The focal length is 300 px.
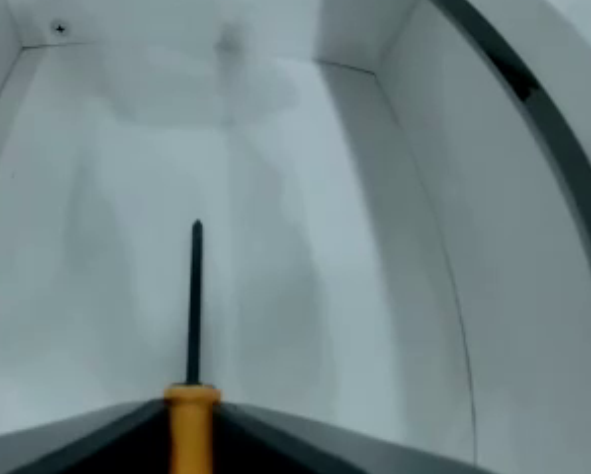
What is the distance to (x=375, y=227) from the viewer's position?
180 millimetres

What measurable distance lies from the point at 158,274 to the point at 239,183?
66mm

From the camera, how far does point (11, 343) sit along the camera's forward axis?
0.09 m

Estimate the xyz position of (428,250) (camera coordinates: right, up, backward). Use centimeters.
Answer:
(7.9, -0.7, -18.7)

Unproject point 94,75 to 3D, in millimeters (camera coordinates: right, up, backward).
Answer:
(-124, 111, -159)

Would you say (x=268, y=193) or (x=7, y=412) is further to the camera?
(x=268, y=193)

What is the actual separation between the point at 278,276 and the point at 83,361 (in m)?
0.10

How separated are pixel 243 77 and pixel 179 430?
210 mm

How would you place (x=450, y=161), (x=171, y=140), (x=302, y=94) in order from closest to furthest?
(x=171, y=140)
(x=450, y=161)
(x=302, y=94)

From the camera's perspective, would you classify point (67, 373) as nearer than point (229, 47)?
Yes

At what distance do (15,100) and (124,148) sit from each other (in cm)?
9.2

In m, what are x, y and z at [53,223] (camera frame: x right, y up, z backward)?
(-0.114, 0.008, -0.116)

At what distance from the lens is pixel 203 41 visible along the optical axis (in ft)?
0.65

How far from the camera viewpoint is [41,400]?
86 millimetres

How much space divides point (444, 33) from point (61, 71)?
0.827ft

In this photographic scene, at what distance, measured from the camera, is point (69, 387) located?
0.304 feet

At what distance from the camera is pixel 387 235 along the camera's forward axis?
181 millimetres

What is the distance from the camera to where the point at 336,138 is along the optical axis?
20.1 cm

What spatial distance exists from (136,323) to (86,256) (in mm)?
40

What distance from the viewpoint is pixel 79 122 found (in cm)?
14.2

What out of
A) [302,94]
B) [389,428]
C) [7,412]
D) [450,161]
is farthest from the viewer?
[302,94]

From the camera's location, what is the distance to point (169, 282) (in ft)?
0.42

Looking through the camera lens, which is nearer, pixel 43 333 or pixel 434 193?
pixel 43 333
